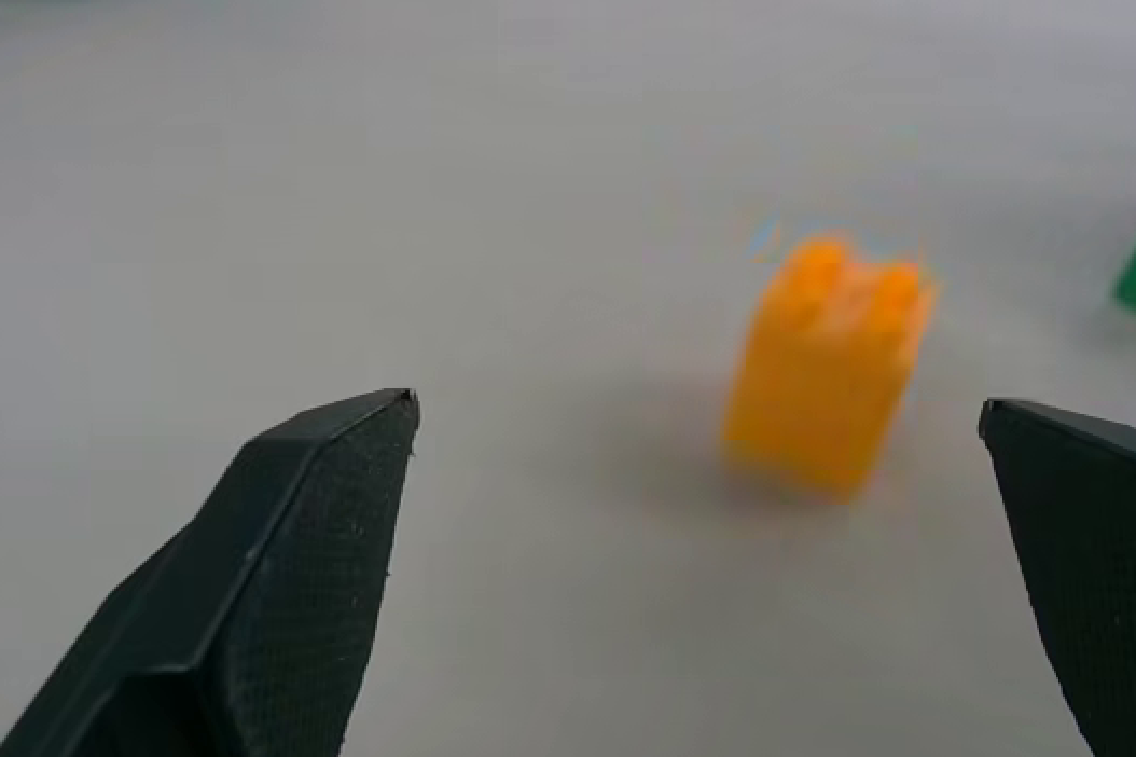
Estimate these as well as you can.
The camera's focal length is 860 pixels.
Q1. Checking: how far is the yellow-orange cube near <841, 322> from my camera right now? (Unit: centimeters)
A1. 15.8 centimeters

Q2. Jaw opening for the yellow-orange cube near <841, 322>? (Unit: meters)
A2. 0.030 meters

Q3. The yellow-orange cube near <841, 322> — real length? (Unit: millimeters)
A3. 47 millimeters

